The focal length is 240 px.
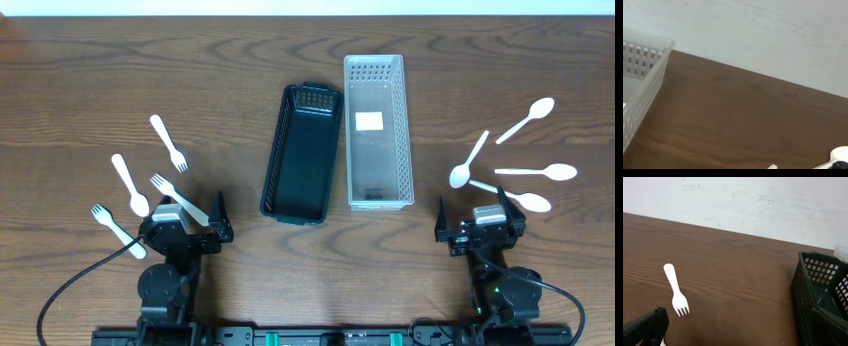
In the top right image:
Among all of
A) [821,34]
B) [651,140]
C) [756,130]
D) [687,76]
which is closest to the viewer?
[651,140]

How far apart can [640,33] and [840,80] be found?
0.502 metres

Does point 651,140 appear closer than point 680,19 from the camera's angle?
Yes

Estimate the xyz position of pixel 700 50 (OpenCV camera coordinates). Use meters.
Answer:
(-0.090, -0.084, 0.608)

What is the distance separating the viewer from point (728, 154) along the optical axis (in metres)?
0.351

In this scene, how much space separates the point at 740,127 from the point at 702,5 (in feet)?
0.997

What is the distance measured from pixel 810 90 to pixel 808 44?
0.121 metres

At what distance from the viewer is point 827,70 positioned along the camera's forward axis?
0.634m

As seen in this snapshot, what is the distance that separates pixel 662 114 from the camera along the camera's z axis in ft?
1.251

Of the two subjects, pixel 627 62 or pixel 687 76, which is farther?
pixel 687 76

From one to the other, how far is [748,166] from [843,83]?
418 mm

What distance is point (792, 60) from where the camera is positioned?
2.036 feet

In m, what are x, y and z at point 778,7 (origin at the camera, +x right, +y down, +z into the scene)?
(0.095, -0.172, 0.561)

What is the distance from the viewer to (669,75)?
0.495m

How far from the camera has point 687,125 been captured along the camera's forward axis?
1.242 feet

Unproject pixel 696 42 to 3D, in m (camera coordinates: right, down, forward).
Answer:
(-0.099, -0.105, 0.597)

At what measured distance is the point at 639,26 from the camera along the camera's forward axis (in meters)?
0.575

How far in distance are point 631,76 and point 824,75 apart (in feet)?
1.534

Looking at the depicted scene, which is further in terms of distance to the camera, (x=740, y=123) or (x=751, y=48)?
(x=751, y=48)

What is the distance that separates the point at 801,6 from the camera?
56.0 centimetres

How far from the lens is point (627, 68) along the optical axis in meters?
0.430

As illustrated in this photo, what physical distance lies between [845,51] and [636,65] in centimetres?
48.2

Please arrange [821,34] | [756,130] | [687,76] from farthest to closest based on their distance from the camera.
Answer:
[821,34], [687,76], [756,130]
